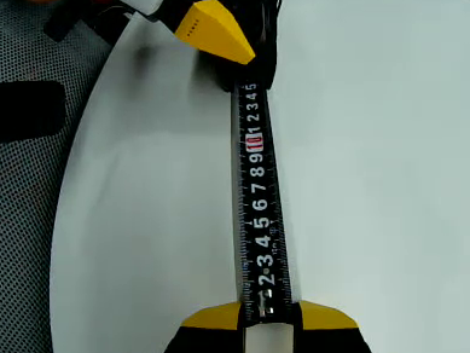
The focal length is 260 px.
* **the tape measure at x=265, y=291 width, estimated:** 2.1 cm
